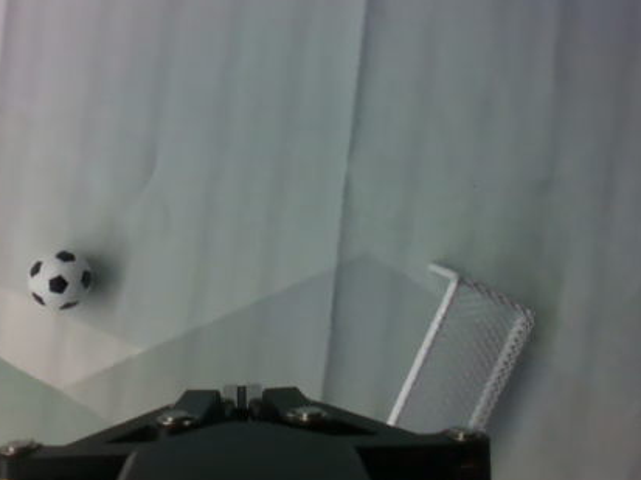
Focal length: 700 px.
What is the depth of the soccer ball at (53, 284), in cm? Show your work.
Physical size ≈ 3.5 cm
Edge pixels: (32, 293), (91, 269)
Size in pixels = √((91 - 32)² + (293 - 269)²) = 64 px
Depth = focal length × physical size / size in pixels = 700 × 3.5 / 64 = 38.3 cm
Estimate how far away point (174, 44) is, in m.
0.43
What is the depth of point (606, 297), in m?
0.43
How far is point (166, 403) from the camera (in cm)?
42.7
